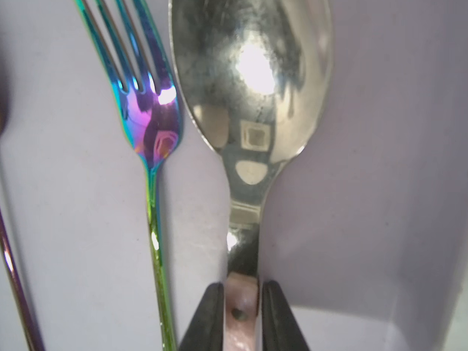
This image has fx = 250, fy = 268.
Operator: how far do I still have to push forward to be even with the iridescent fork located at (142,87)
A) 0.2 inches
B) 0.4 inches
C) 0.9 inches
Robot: C
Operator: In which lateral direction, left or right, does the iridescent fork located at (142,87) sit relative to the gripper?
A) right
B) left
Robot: B
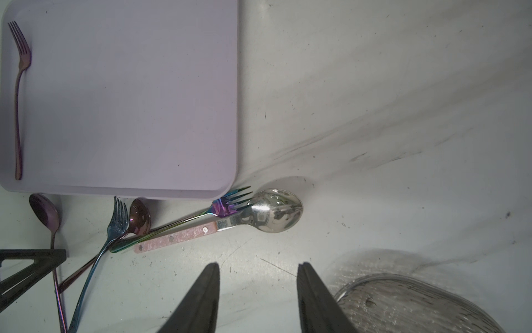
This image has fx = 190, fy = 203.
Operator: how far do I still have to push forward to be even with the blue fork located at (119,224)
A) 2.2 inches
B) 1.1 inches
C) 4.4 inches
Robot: C
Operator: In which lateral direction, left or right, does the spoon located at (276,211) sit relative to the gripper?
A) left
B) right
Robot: B
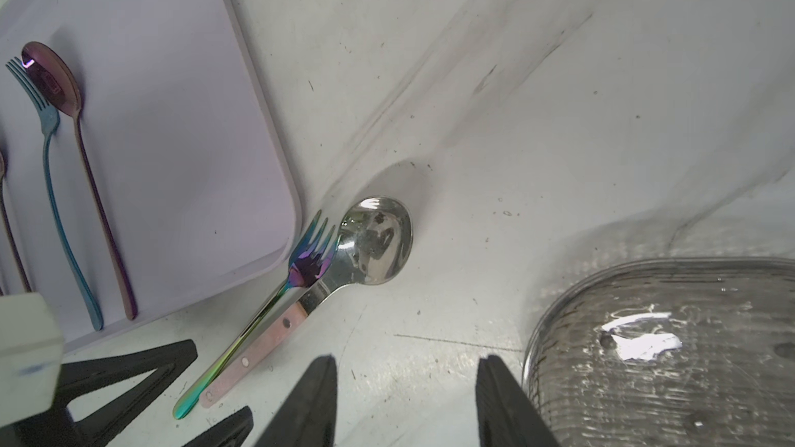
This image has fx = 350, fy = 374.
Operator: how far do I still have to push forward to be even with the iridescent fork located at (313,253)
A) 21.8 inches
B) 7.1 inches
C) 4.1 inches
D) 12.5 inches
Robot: C
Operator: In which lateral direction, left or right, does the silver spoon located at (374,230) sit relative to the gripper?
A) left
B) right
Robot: A
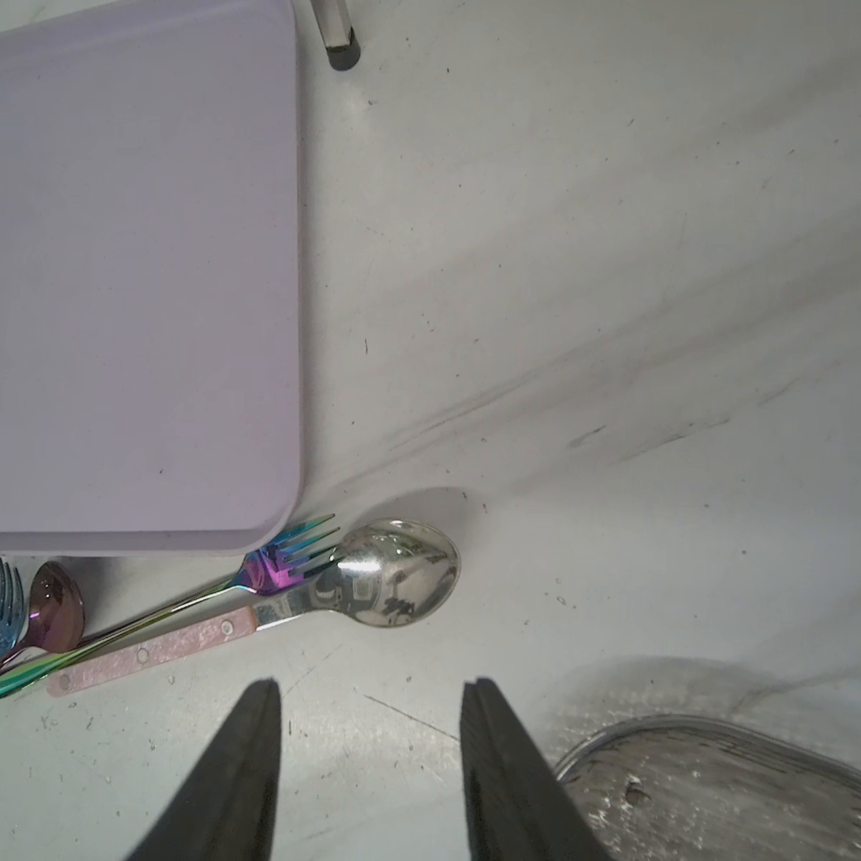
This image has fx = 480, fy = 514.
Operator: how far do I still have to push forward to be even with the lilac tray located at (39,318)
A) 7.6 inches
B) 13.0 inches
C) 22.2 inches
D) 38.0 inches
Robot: A
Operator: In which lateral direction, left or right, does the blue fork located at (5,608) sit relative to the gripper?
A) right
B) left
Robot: B
